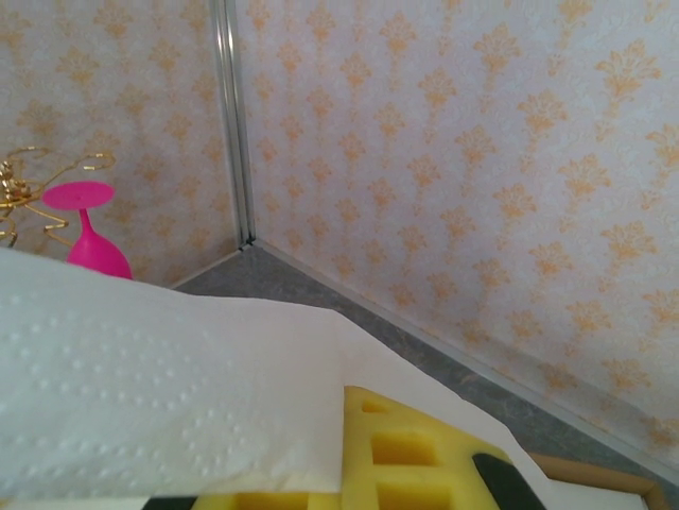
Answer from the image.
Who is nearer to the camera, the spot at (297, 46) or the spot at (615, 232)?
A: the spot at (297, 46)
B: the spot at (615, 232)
B: the spot at (615, 232)
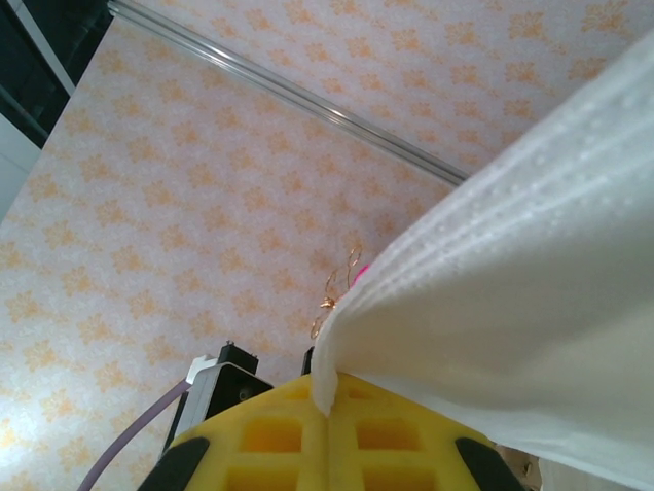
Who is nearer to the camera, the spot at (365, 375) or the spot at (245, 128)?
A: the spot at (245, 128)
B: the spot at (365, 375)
B: the spot at (365, 375)
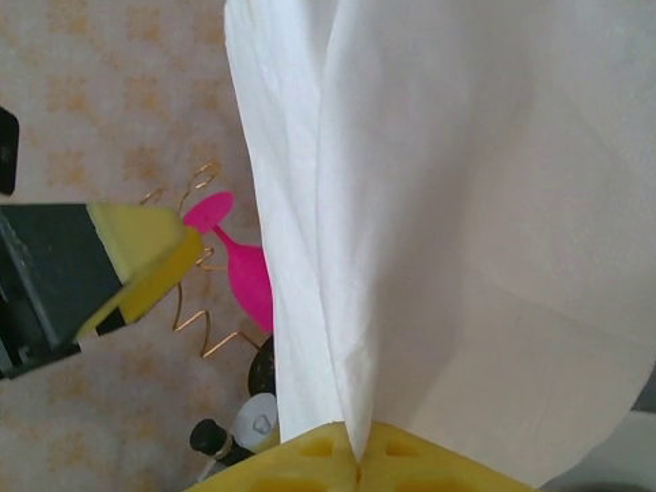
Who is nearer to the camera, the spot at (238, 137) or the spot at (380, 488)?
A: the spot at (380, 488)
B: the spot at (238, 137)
A: the spot at (380, 488)
